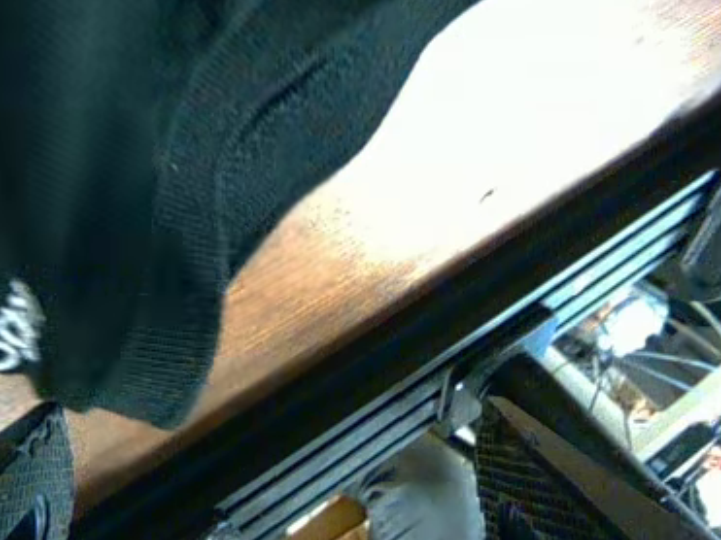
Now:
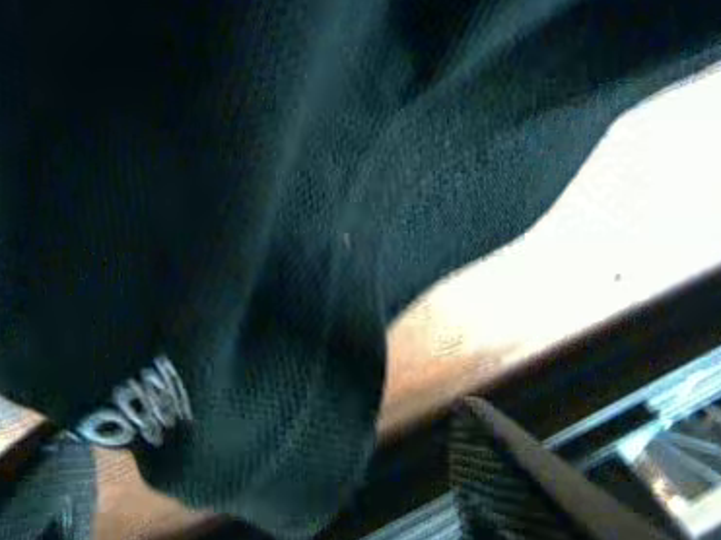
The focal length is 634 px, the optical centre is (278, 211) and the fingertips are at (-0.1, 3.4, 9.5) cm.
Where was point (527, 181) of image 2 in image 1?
[350, 104]
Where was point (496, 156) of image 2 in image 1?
[310, 84]
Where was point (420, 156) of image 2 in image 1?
[235, 92]
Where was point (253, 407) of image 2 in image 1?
[97, 310]
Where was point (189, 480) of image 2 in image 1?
[58, 380]
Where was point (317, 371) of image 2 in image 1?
[151, 275]
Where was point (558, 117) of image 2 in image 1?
[357, 44]
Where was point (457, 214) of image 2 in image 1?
[292, 140]
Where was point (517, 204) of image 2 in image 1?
[347, 126]
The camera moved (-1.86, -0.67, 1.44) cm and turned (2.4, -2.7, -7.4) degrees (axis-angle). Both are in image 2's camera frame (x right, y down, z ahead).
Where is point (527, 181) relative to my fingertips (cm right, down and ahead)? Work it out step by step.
In image 1: (350, 104)
Lens distortion: small
Corrected for the turn = (350, 104) rotated by (-2.4, 2.7, 7.4) degrees = (391, 142)
Parallax in x = 391 - 527 = -136 px
Pixels from centre = 391 - 278 = 113 px
Depth = (focal length · move right - pixels from centre · move ahead) / parallax = (634 · (-1.86) - 113 · 1.44) / (-136) = (-1179.24 - 162.72) / (-136) = -1341.96 / (-136) = 9.9 cm
Right of the camera = (x - centre x) · depth / focal length = (527 - 278) · 9.9 / 634 = 3.9 cm
Down from the camera = (y - centre y) · depth / focal length = (181 - 211) · 9.9 / 634 = -0.5 cm
Offset = (right, down, depth) - fingertips = (3.9, -0.5, 9.9) - (-0.1, 3.4, 9.5) = (4.0, -3.9, 0.4) cm
Is that point where the fingertips would close? no
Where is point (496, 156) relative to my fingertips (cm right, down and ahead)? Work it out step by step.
In image 1: (310, 84)
Lens distortion: small
Corrected for the turn = (310, 84) rotated by (-2.4, 2.7, 7.4) degrees = (354, 118)
Parallax in x = 354 - 496 = -142 px
Pixels from centre = 354 - 278 = 76 px
Depth = (focal length · move right - pixels from centre · move ahead) / parallax = (634 · (-1.86) - 76 · 1.44) / (-142) = (-1179.24 - 109.44) / (-142) = -1288.68 / (-142) = 9.1 cm
Right of the camera = (x - centre x) · depth / focal length = (496 - 278) · 9.1 / 634 = 3.1 cm
Down from the camera = (y - centre y) · depth / focal length = (156 - 211) · 9.1 / 634 = -0.8 cm
Offset = (right, down, depth) - fingertips = (3.1, -0.8, 9.1) - (-0.1, 3.4, 9.5) = (3.2, -4.2, -0.4) cm
Is that point where the fingertips would close? no
